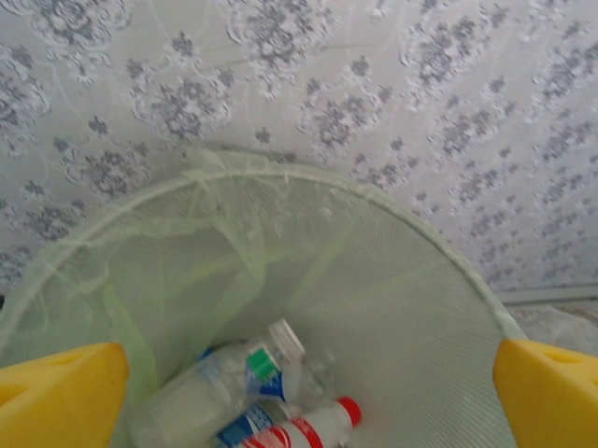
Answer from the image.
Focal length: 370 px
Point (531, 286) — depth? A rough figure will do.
63 cm
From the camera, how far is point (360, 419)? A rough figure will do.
36 cm
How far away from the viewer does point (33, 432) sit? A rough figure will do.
6 cm
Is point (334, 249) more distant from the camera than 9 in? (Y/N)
Y
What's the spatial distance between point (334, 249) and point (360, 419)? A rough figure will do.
19 cm
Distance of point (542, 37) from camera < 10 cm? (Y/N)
N
